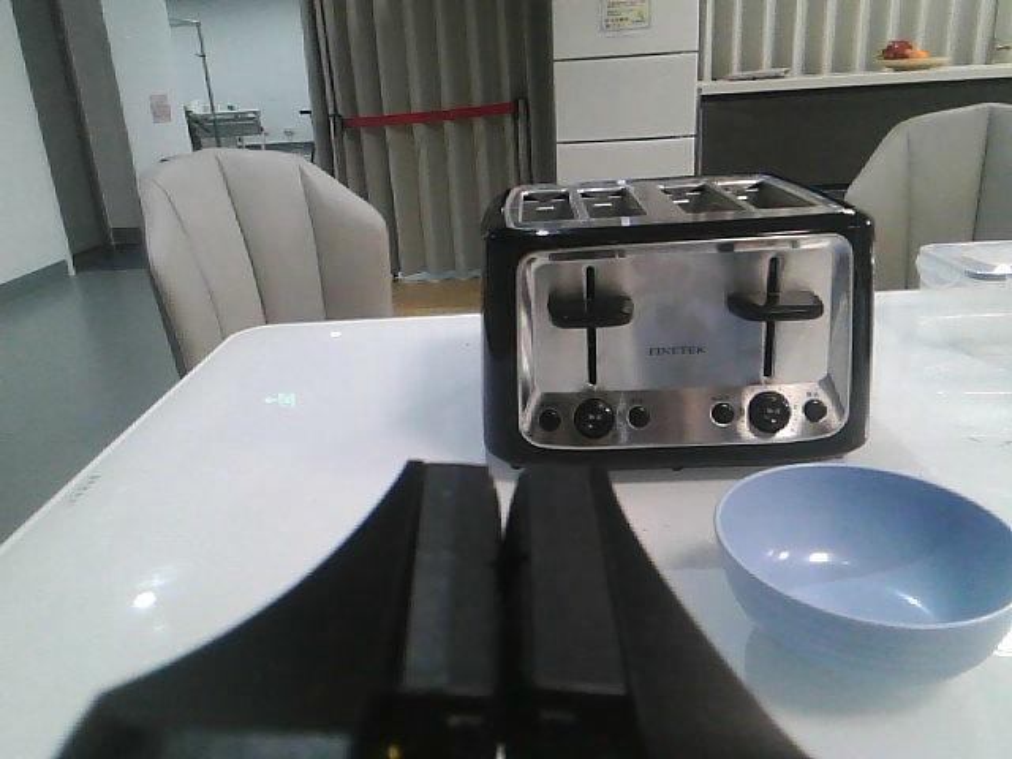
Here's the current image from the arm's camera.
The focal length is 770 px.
Q1. ok so the toaster at 680,324 and the blue bowl at 865,560, which one is further away from the camera in this shot
Answer in a sentence.
A1. Of the toaster at 680,324 and the blue bowl at 865,560, the one sitting further away is the toaster.

Q2. 10 cm of clearance, enough for the toaster at 680,324?
A2. no

